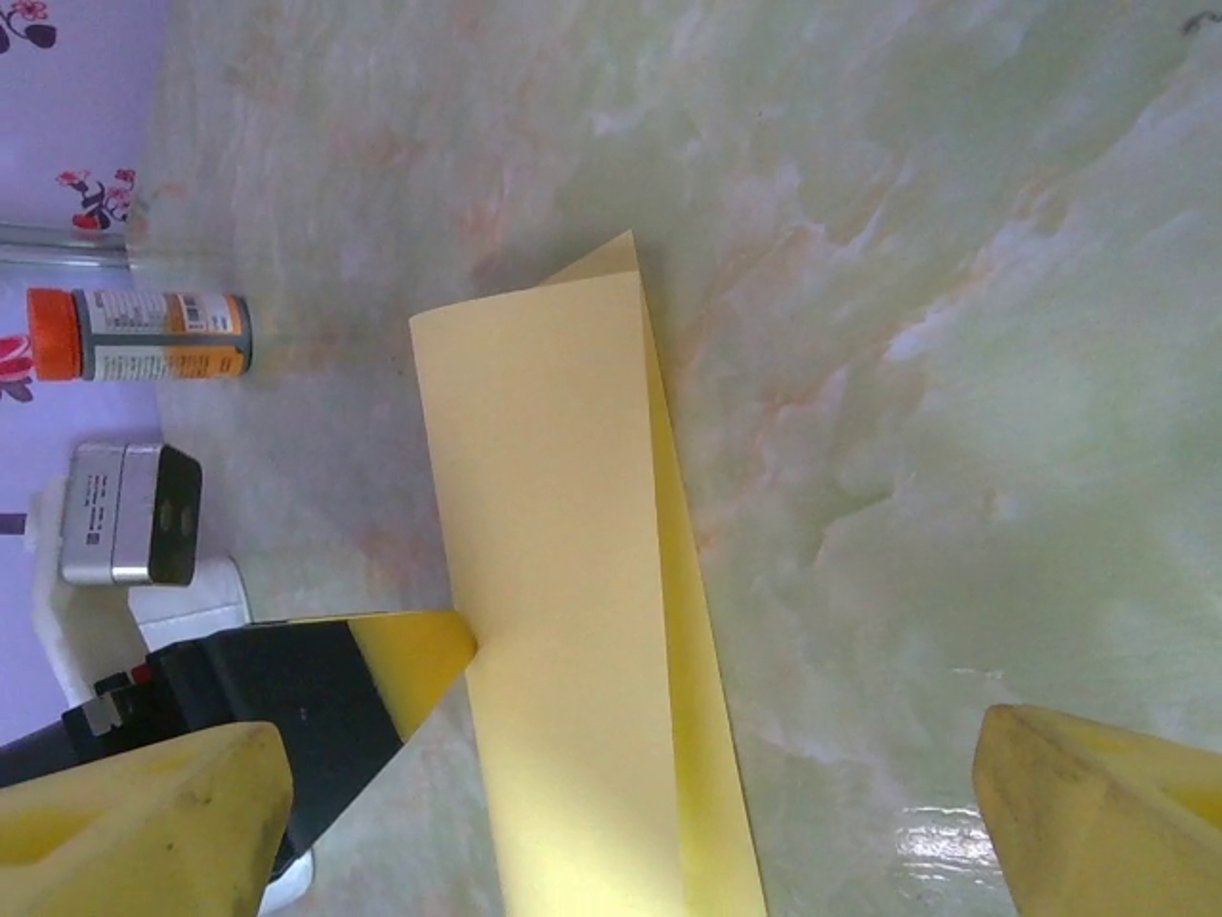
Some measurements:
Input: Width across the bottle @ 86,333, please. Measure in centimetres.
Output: 5.0 cm
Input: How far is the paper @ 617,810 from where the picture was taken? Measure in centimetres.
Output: 21.7 cm
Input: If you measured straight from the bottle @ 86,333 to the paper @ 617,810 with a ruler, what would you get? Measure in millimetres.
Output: 389 mm
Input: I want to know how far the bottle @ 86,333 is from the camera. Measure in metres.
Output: 0.406 m
